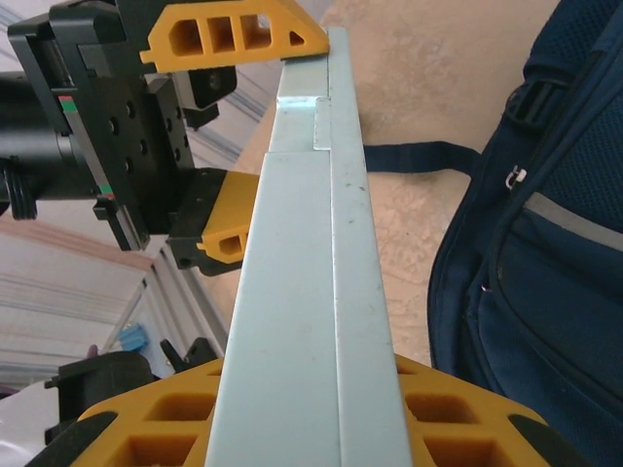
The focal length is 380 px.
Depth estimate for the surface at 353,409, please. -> Approx. 5 cm.
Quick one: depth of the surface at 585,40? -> Approx. 22 cm.
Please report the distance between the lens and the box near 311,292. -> Approx. 7 cm.
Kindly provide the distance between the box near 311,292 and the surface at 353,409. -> Approx. 2 cm.
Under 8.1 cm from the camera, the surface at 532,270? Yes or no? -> No.
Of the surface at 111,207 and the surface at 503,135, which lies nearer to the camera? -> The surface at 111,207.
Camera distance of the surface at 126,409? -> Approx. 6 cm.
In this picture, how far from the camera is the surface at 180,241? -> Approx. 17 cm.
